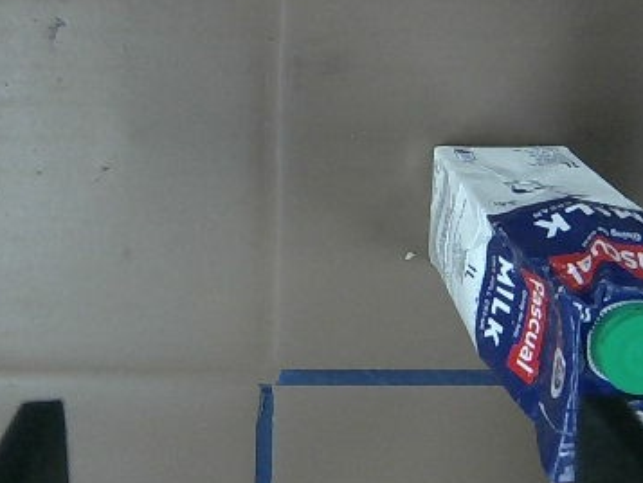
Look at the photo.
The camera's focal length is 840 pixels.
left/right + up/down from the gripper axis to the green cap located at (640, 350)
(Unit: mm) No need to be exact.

right by 118 millimeters / down by 34 millimeters

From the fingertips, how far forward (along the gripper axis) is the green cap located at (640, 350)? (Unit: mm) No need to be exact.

122 millimeters

